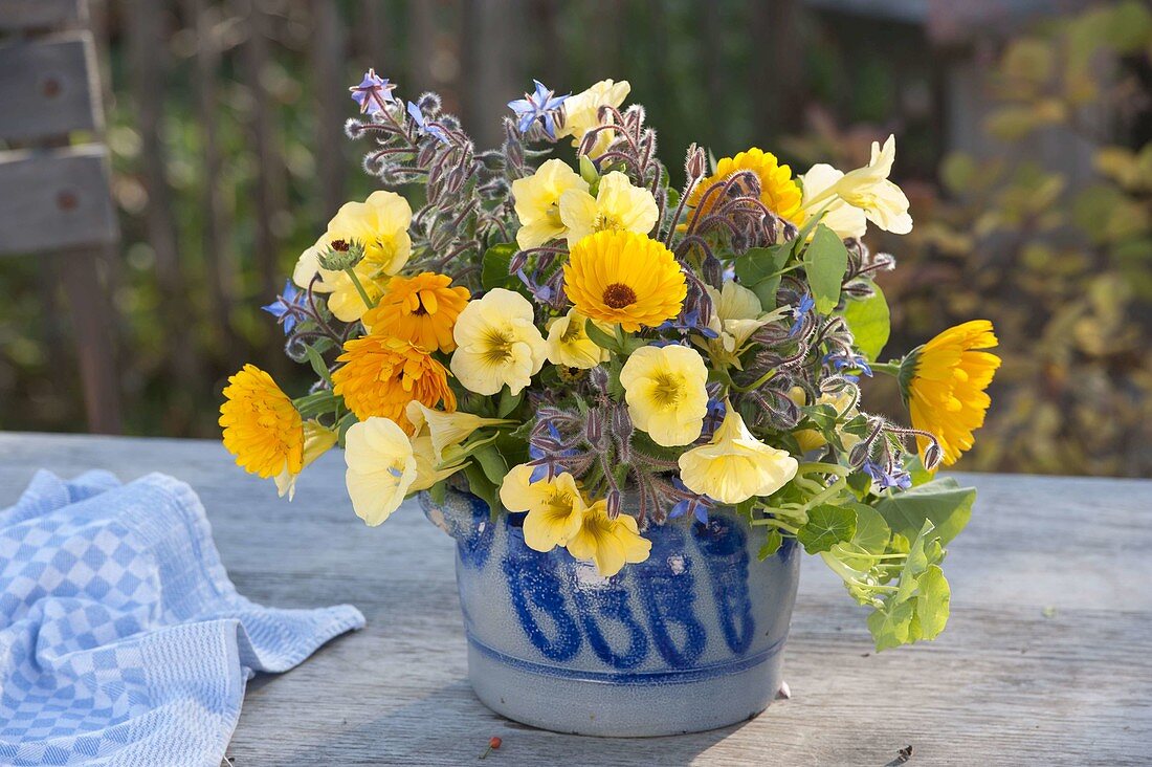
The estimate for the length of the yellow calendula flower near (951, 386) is 6.4 centimeters.
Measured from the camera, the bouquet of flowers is 83.7 centimeters away.
